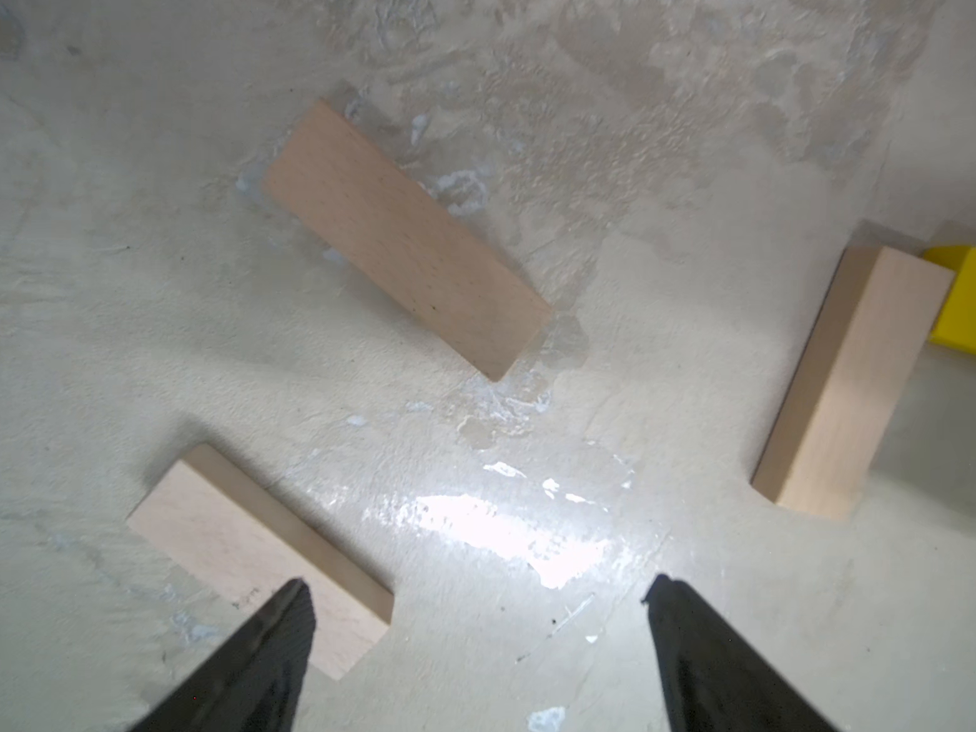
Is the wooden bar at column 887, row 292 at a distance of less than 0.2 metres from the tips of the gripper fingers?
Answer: yes
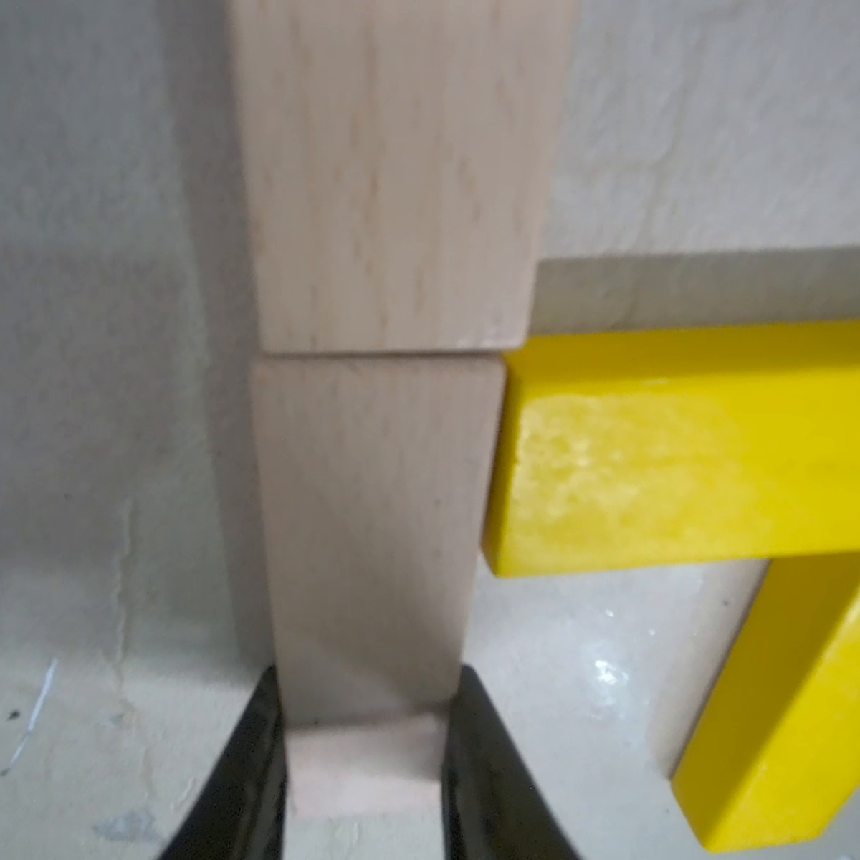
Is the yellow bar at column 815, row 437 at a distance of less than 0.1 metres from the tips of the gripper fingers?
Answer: yes
